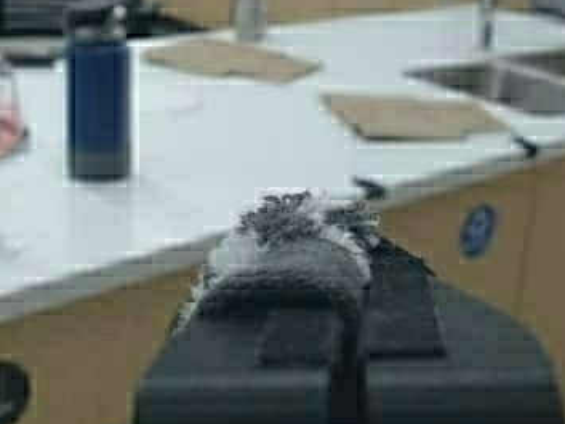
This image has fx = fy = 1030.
Prompt: What's the camera's distance to the steel tumbler @ (x=248, y=13)?
Response: About 2.22 m from the camera.

Prompt: What's the camera's distance to the white island counter @ (x=213, y=173)?
Response: About 1.48 m from the camera.

Prompt: What's the camera's distance to the dark blue bottle @ (x=98, y=92)?
Response: About 1.37 m from the camera.

Prompt: What's the camera's distance to the spot at pixel (x=500, y=124)?
Response: About 1.80 m from the camera.

Prompt: What's the camera's distance to the spot at pixel (x=48, y=252)?
Response: About 1.21 m from the camera.

